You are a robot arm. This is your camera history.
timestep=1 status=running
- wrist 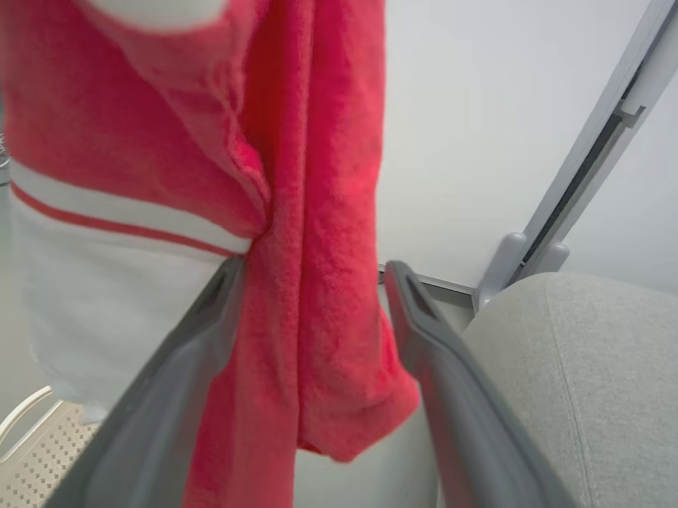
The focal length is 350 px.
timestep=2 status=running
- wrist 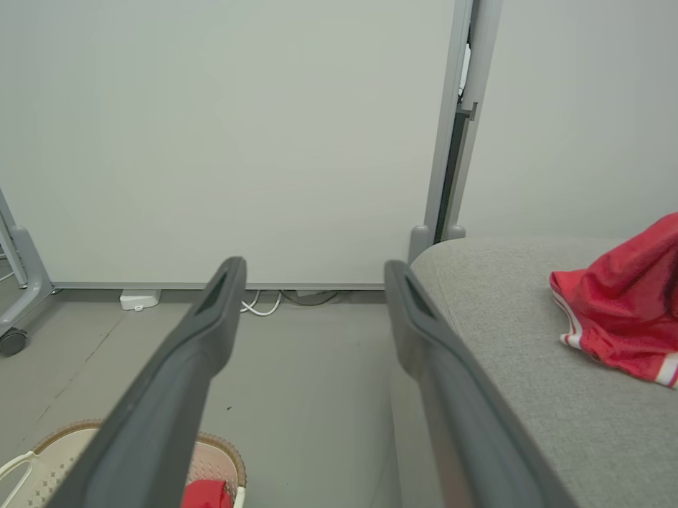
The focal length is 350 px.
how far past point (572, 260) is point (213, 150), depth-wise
25.9 cm
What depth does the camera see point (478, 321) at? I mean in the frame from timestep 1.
50.0 cm
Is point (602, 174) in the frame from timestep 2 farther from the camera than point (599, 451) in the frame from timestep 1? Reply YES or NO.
YES
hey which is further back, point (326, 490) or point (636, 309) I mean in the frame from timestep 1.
point (326, 490)
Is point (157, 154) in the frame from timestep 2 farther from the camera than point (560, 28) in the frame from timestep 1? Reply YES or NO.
YES
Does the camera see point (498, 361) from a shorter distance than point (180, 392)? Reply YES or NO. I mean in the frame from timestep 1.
NO
